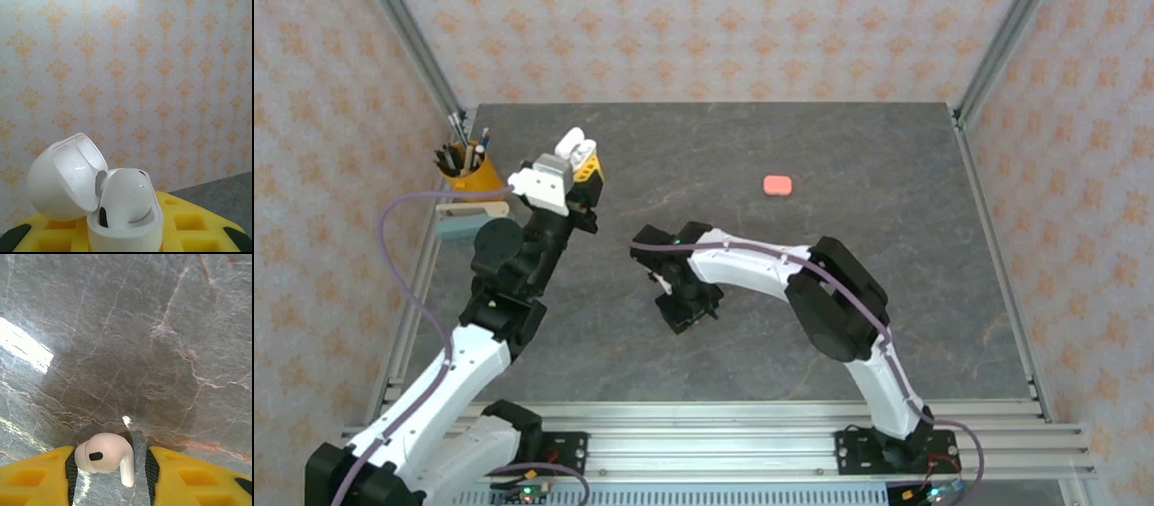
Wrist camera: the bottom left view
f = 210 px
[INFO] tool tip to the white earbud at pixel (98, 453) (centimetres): 2.0
